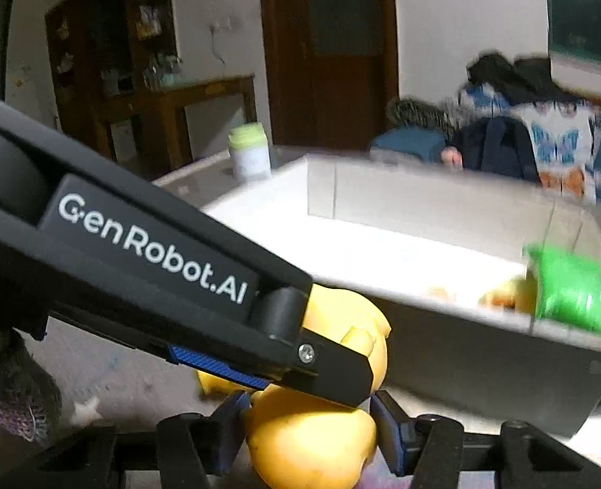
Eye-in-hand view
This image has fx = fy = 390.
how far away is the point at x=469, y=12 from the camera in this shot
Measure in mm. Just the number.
1612
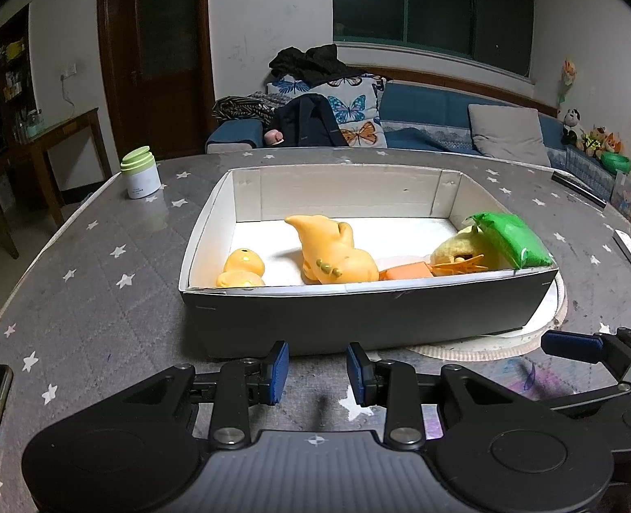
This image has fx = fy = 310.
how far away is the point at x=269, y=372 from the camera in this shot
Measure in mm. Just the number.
107
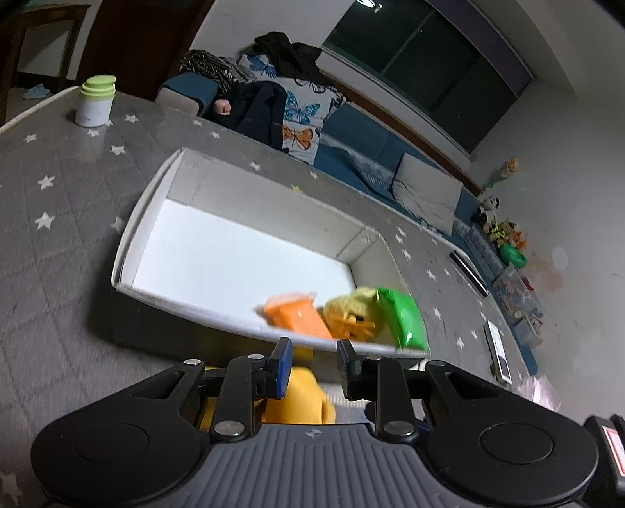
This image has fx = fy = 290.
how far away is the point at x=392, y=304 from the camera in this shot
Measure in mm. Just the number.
268
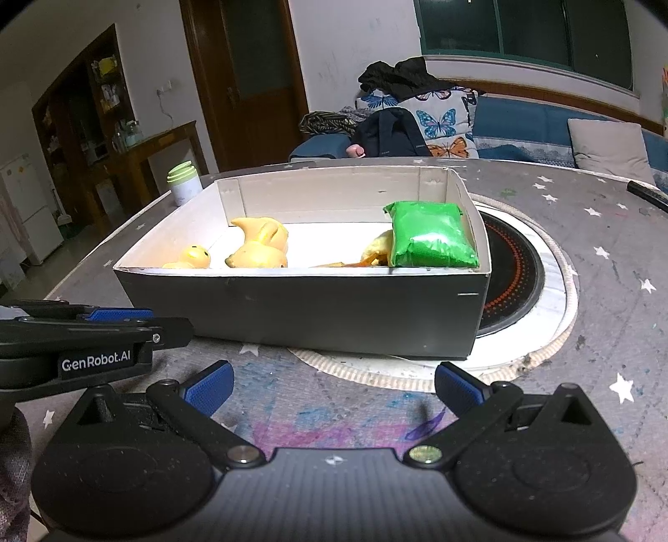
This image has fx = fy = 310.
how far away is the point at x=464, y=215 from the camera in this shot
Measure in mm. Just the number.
227
